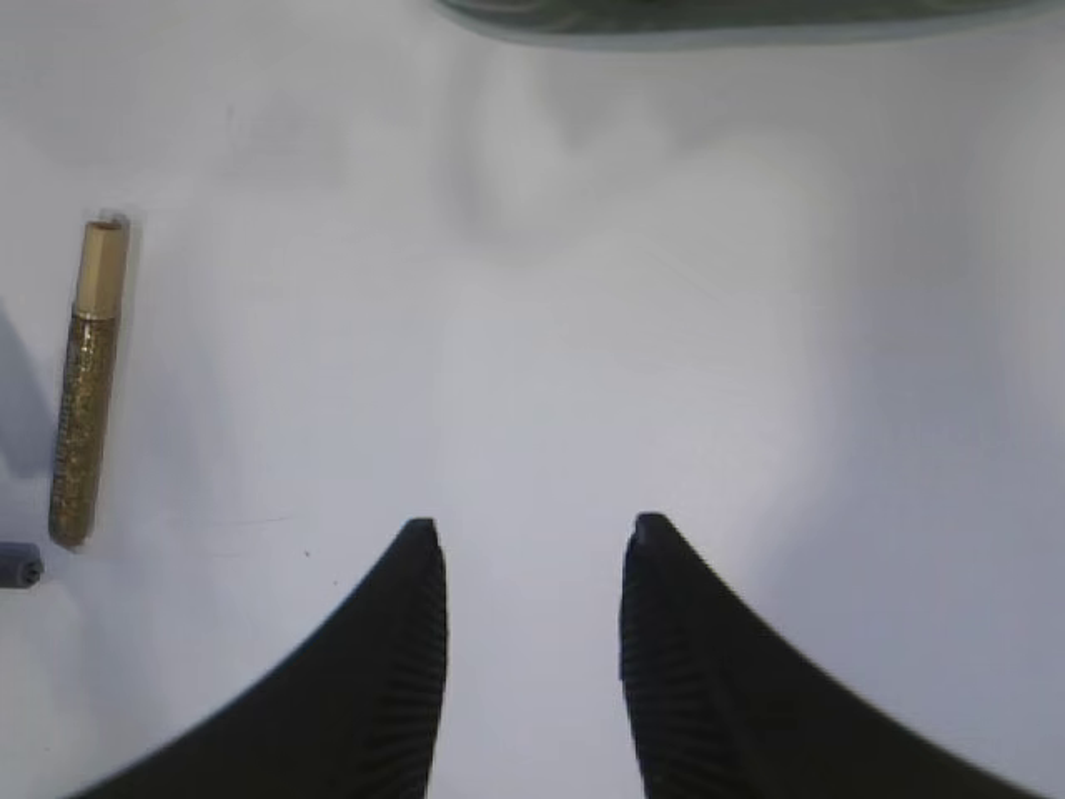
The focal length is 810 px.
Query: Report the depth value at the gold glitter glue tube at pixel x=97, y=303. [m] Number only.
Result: 0.290
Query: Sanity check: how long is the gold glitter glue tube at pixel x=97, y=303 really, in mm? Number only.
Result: 130
